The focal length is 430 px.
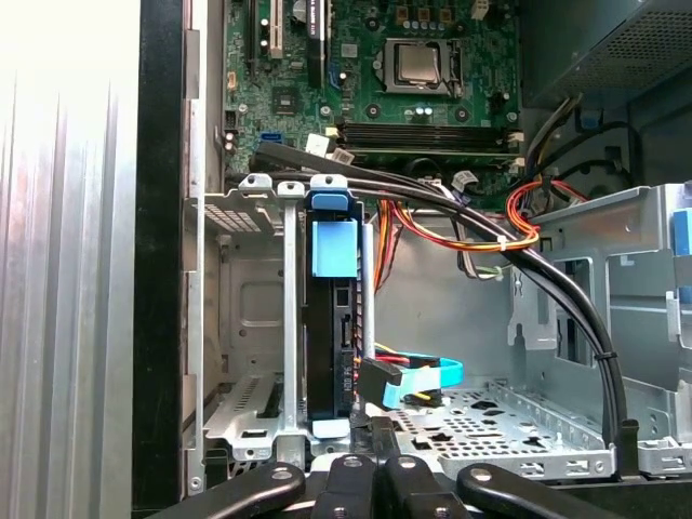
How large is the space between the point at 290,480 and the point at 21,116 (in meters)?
0.389

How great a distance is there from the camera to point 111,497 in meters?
0.333

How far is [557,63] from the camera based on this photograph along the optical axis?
0.318 m

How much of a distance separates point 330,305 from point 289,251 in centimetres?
3.2

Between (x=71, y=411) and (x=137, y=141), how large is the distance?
0.864ft

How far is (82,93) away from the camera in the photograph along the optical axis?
0.348 meters

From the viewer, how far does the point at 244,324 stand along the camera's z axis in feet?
1.127

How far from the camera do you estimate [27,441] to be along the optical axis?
33.0 cm

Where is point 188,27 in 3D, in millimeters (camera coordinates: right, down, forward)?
(-70, -105, 186)

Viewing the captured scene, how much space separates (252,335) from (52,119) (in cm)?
24.1

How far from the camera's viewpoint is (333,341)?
201mm

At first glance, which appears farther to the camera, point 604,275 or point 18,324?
point 18,324

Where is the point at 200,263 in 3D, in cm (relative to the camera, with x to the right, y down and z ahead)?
(-6.3, -0.1, 18.4)

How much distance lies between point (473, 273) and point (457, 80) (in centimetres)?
16.4

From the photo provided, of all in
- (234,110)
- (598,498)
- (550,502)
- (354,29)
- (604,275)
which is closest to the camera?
(550,502)

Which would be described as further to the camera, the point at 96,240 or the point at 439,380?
the point at 96,240

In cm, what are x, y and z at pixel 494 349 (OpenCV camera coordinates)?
(12.7, 7.2, 36.5)

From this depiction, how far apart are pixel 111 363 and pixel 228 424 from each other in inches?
7.20

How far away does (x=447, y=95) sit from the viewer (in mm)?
352

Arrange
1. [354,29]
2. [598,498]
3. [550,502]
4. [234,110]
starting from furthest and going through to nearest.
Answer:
[354,29], [234,110], [598,498], [550,502]

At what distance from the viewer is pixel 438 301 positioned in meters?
0.363

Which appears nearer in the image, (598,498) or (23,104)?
(598,498)

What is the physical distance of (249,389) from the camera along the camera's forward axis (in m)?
0.288
